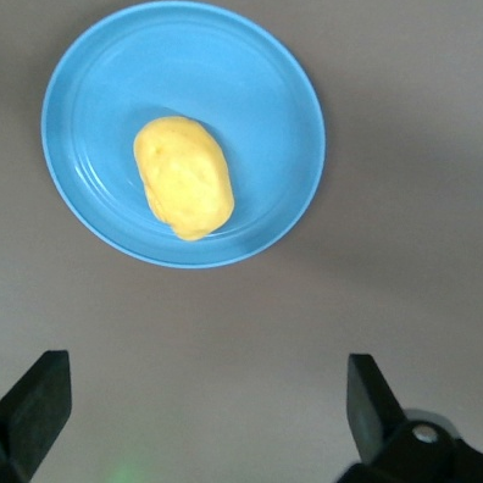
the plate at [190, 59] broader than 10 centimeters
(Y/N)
Y
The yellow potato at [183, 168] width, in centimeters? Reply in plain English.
In reality, the yellow potato at [183, 168] is 5.7 centimeters wide.
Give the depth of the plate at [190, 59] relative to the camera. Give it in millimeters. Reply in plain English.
The plate at [190, 59] appears at a camera distance of 318 millimeters.
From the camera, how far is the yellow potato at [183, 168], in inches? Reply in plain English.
Measured from the camera, the yellow potato at [183, 168] is 12.2 inches away.
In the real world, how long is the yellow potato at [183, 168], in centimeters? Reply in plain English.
The estimated length of the yellow potato at [183, 168] is 8.4 centimeters.
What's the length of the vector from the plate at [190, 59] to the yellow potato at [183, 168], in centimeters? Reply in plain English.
The segment joining the plate at [190, 59] and the yellow potato at [183, 168] has a length of 7.5 centimeters.
